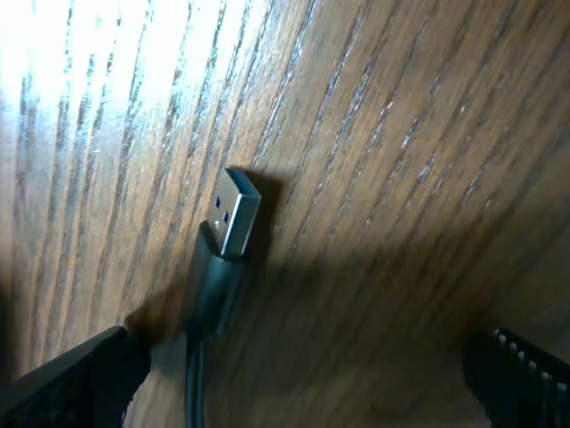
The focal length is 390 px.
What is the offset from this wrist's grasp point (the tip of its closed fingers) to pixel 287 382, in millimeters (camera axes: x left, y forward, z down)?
(4, 10, 12)

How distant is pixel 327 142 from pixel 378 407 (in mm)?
79

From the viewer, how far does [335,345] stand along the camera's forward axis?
0.321 ft

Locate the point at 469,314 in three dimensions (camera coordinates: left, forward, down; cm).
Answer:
(-4.5, 9.1, 2.4)

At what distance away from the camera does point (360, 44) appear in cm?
6.6

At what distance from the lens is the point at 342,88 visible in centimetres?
7.0

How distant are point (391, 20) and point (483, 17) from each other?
0.02 meters

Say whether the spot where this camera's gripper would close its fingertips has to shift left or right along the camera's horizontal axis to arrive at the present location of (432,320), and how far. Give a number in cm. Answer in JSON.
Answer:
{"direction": "right", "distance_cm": 3.1}

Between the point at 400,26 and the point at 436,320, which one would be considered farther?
the point at 436,320

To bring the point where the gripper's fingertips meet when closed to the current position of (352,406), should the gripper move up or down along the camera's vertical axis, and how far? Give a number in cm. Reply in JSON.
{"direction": "down", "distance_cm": 2.1}

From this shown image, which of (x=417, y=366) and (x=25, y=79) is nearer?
(x=25, y=79)

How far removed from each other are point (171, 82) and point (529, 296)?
91 mm

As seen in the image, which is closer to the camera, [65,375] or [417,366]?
[65,375]

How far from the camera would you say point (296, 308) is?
0.09 meters

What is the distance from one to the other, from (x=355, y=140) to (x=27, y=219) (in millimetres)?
72

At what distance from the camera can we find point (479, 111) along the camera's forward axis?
0.228 feet

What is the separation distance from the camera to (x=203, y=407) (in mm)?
110

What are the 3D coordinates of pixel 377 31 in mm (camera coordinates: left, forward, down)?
(-16, 65, -31)

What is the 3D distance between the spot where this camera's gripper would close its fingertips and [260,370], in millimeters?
16

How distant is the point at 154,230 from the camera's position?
0.282ft

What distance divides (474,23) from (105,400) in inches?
4.11

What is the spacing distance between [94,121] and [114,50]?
0.01 meters

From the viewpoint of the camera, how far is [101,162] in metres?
0.08

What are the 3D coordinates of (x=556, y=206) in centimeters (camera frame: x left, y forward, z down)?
(-5.7, 7.7, -0.2)

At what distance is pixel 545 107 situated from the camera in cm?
6.8
